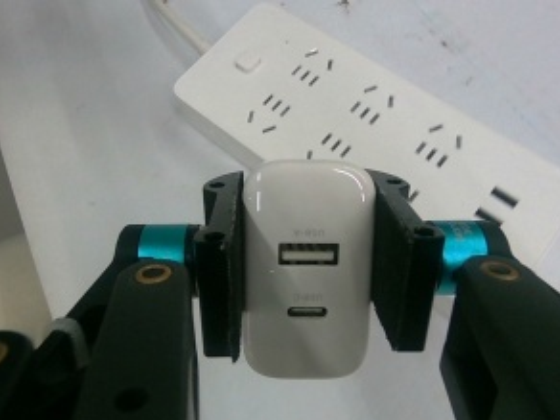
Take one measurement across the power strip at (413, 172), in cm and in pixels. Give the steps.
Physical size ≈ 21.2 cm
Endpoints: (205, 53), (546, 248)
Size in the image = √((546 - 205)² + (248 - 53)²) = 393 px
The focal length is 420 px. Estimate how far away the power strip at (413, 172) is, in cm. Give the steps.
Depth = focal length · physical size / size in the image = 420 · 21.2 / 393 = 22.7 cm
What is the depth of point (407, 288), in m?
0.080
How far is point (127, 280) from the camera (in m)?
0.070
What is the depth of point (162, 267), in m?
0.073
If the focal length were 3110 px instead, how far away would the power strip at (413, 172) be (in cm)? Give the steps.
Depth = focal length · physical size / size in the image = 3110 · 21.2 / 393 = 167.8 cm
